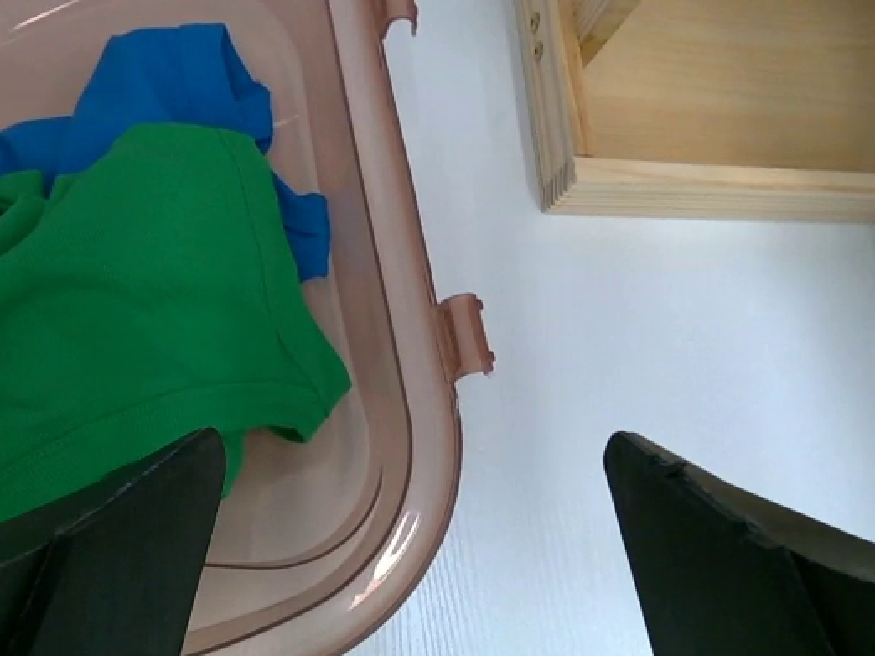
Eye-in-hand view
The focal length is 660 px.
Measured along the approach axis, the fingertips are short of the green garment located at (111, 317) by 0.11 m.
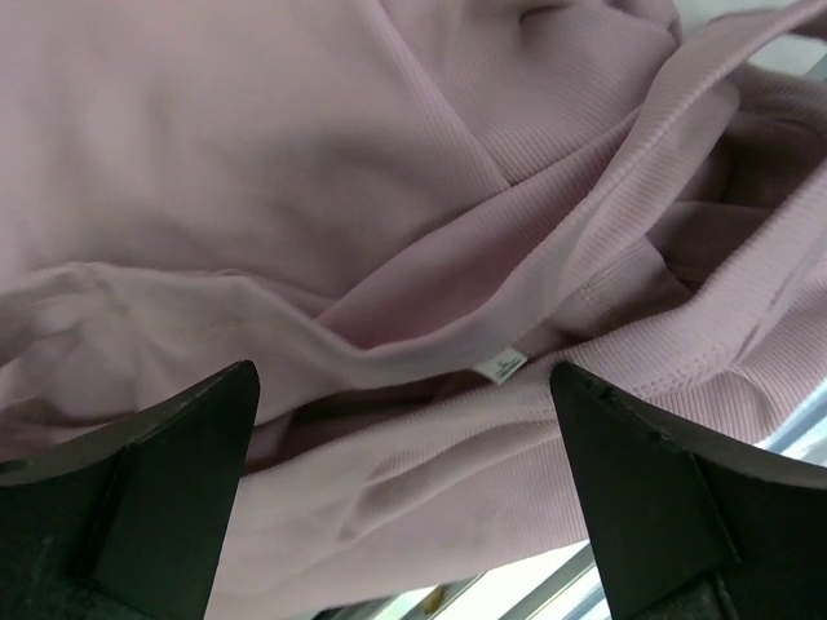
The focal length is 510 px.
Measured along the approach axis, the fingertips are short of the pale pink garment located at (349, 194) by 0.05 m.
